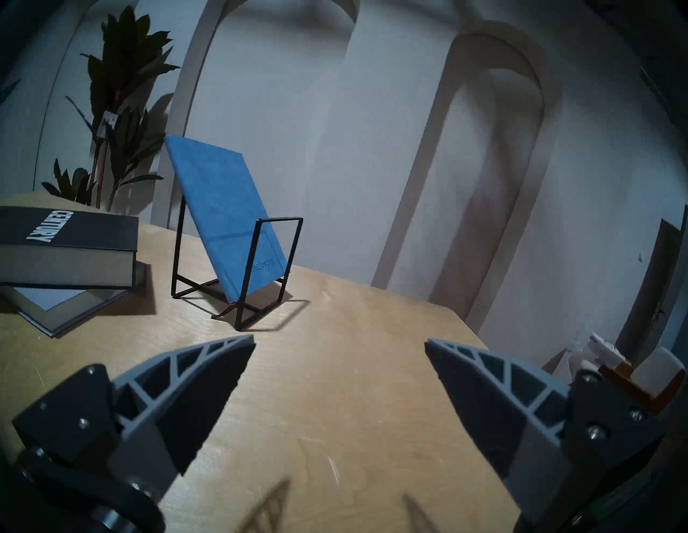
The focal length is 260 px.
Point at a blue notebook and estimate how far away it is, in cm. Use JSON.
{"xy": [227, 208], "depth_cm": 33.8}
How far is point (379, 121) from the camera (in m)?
1.266
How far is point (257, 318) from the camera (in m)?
0.357
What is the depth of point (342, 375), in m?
0.297
